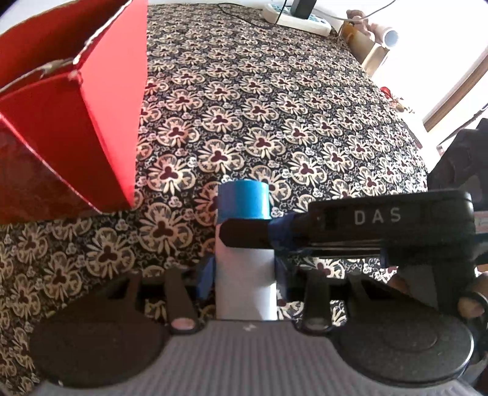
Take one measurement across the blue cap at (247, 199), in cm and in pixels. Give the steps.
True span ≈ 3.5 cm
Endpoints: (217, 203), (268, 198)
Span in pixels = sqrt((268 - 217)^2 + (203 - 198)^2) = 51 px
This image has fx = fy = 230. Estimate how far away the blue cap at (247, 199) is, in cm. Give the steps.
Distance = focal length * true span / span in pixels = 230 * 3.5 / 51 = 15.8 cm
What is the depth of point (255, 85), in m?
0.266
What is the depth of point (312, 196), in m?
0.210
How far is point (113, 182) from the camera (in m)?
0.125
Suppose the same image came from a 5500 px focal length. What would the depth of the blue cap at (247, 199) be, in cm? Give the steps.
Distance = focal length * true span / span in pixels = 5500 * 3.5 / 51 = 377.5 cm
